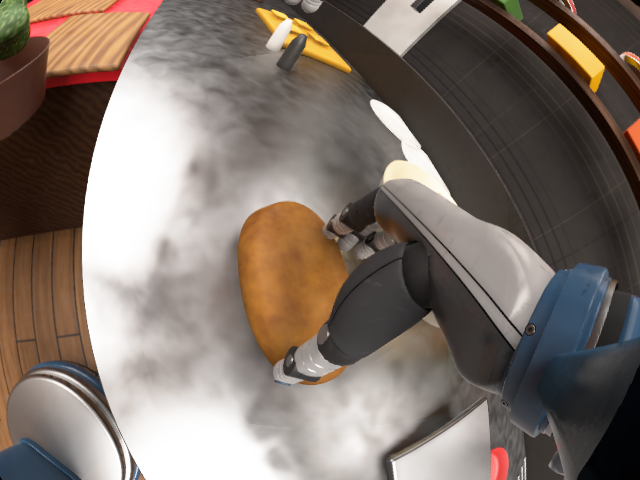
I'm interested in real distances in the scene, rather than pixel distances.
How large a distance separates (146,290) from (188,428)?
14.3 centimetres

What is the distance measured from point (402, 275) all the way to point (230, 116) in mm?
404

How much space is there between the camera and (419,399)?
1.032 ft

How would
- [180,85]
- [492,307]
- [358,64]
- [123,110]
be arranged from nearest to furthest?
[492,307] → [123,110] → [180,85] → [358,64]

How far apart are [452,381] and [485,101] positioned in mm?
1888

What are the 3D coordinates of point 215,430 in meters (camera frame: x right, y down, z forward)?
(-0.102, 0.185, 0.166)

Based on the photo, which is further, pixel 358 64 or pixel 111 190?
pixel 358 64

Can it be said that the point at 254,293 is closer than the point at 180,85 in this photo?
Yes

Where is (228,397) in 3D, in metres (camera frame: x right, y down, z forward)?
(-0.091, 0.156, 0.191)

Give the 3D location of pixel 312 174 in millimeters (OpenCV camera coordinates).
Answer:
(-13, -115, 410)

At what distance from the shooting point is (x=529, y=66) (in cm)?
92.2

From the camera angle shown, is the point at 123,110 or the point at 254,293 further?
the point at 123,110

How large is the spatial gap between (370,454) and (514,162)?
184.3 centimetres

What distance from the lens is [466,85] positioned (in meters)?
1.370

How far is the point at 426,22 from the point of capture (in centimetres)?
139.3

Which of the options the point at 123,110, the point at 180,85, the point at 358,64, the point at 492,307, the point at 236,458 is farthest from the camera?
the point at 358,64

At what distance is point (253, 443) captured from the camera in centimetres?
17.7

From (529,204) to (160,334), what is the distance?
1920 mm

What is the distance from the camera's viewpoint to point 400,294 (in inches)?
3.81

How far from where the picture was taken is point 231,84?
0.409 metres

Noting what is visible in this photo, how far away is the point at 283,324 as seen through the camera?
0.202 m

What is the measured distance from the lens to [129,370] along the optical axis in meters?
0.149

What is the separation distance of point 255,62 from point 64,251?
121.6cm
